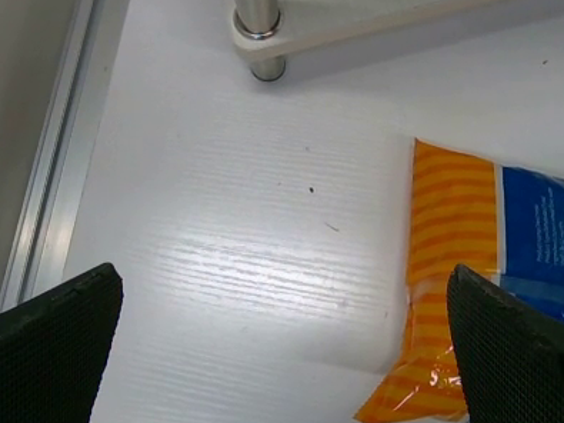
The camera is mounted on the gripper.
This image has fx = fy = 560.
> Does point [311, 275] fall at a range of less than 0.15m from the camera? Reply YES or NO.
NO
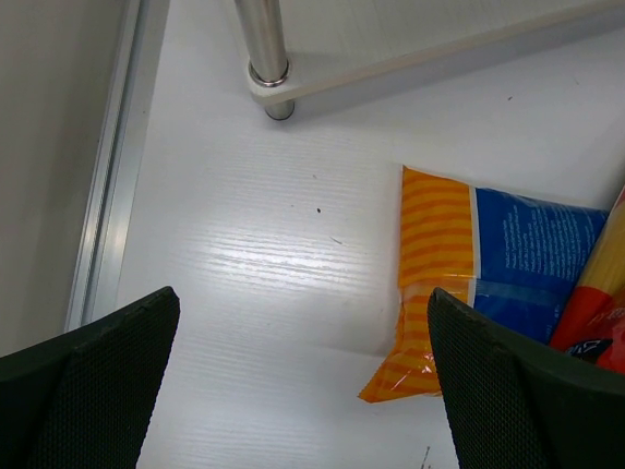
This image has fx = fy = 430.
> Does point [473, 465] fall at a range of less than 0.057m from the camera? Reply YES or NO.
NO
